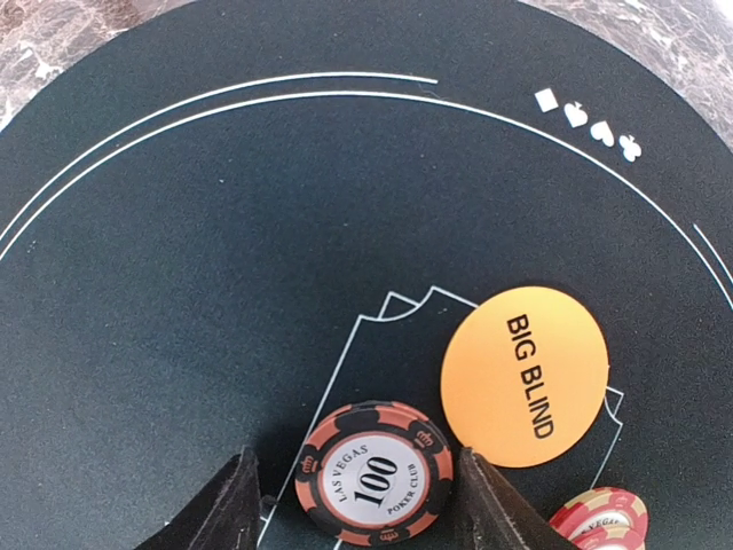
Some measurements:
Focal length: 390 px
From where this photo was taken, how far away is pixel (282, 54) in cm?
about 10.7 centimetres

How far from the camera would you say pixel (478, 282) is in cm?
about 9.9 centimetres

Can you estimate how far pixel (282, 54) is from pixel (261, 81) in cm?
about 1.2 centimetres

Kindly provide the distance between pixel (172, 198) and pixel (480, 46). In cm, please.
about 10.5 centimetres

